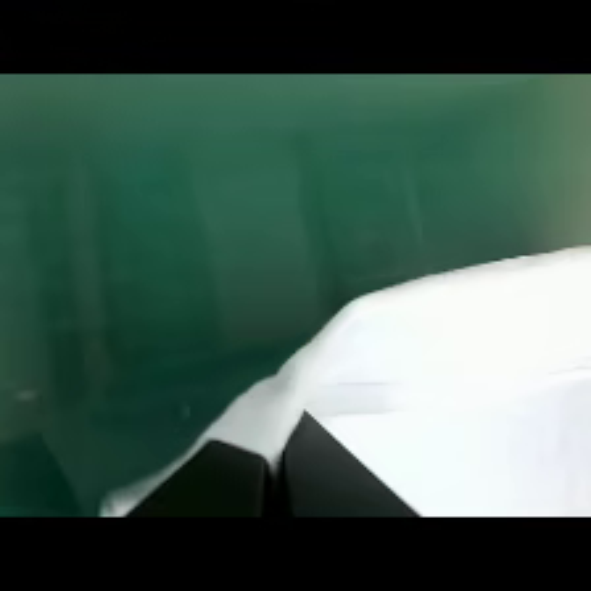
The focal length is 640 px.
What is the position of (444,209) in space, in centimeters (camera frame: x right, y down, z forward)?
(11.3, -6.4, 42.5)

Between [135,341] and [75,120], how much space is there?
0.408 feet

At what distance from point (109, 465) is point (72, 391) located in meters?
0.041

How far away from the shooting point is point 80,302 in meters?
0.320

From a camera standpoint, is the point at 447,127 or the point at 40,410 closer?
the point at 40,410

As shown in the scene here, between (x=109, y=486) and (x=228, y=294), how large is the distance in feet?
0.390

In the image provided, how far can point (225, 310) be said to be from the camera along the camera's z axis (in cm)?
35.3

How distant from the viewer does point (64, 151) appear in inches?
13.21

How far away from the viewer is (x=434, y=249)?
0.416 meters

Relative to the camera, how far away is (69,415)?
0.313 metres

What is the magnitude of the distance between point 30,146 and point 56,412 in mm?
138

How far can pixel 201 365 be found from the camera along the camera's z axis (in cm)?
34.3

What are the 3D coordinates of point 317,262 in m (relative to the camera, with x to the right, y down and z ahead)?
(0.025, -0.026, 0.381)

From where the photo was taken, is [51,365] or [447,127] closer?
[51,365]

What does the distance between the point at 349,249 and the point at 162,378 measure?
14.0cm

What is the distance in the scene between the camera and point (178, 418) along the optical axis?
33.2cm

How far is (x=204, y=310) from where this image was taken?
34.9 cm

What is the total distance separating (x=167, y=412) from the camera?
331mm

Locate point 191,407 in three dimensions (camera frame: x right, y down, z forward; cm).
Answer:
(-4.5, 5.4, 33.6)
